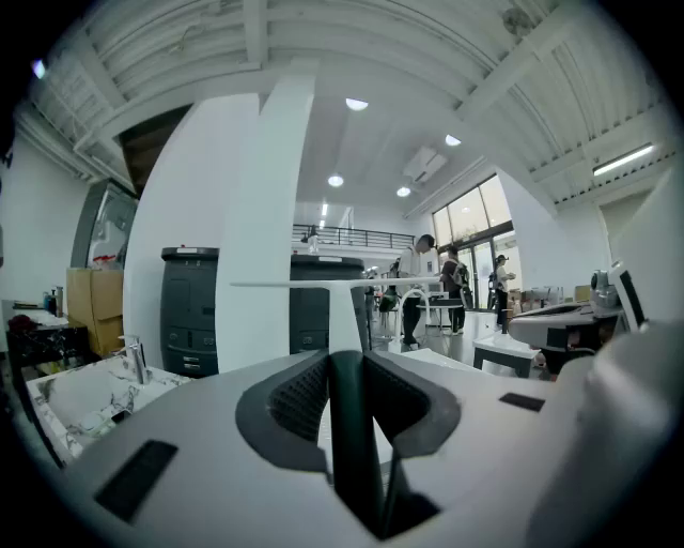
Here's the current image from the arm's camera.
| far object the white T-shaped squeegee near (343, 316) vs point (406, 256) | point (406, 256) |
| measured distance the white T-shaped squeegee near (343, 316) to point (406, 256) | 7 feet |
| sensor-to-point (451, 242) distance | 18 feet |
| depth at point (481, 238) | 14 feet |
